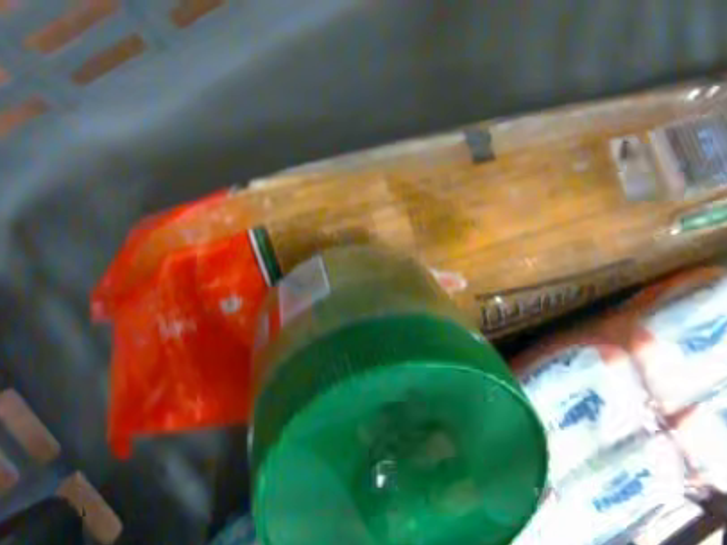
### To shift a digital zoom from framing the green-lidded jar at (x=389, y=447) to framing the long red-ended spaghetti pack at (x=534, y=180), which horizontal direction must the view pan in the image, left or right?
Right

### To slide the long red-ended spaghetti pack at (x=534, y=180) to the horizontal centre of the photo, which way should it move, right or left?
Left

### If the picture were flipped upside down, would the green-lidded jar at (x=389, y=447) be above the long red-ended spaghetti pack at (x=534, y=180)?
Yes

